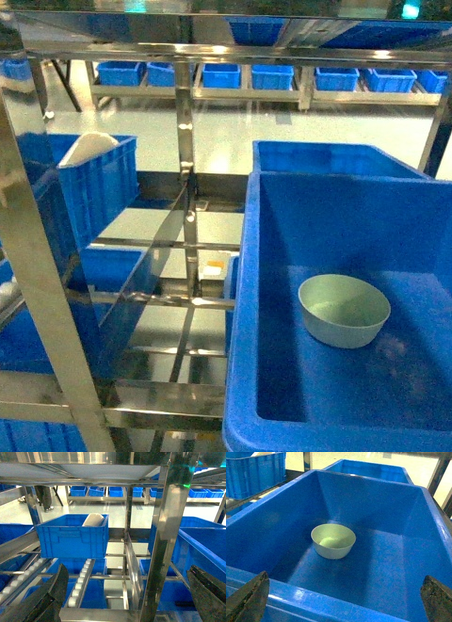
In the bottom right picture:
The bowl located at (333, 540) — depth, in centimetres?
54.9 cm
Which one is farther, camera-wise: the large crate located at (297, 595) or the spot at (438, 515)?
The spot at (438, 515)
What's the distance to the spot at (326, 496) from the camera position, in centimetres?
62.6 cm
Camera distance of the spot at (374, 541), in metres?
0.584 m
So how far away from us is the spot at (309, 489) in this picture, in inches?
22.2 in
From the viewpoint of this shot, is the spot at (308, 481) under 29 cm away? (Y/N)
N
